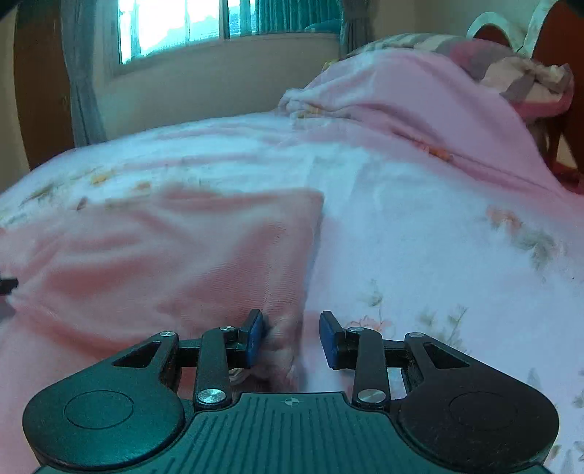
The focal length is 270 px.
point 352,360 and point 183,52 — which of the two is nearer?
point 352,360

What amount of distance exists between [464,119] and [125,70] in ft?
6.50

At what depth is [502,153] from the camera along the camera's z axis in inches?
12.80

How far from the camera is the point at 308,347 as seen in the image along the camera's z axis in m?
0.14

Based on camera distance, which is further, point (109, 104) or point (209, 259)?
point (109, 104)

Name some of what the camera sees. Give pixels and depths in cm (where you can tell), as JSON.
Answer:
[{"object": "heaped pink blanket", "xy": [401, 109], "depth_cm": 38.8}, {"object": "wooden headboard", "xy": [558, 32]}]

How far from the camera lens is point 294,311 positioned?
6.17 inches

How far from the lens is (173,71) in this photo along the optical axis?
1328 millimetres

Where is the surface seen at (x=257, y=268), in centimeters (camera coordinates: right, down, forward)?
(-2.4, 1.0, 18.2)

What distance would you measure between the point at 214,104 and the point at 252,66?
33.5 centimetres

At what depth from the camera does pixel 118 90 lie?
4.397 ft

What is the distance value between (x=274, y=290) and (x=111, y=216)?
0.21 m

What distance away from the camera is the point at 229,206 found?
0.24m

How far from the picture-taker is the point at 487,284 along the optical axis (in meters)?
0.17

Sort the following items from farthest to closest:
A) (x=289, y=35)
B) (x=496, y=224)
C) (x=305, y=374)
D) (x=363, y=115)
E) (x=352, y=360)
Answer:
1. (x=289, y=35)
2. (x=363, y=115)
3. (x=496, y=224)
4. (x=305, y=374)
5. (x=352, y=360)

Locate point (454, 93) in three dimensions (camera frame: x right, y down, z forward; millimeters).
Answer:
(284, -279, 353)

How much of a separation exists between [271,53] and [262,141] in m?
1.29

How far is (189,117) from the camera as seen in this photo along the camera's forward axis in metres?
1.50
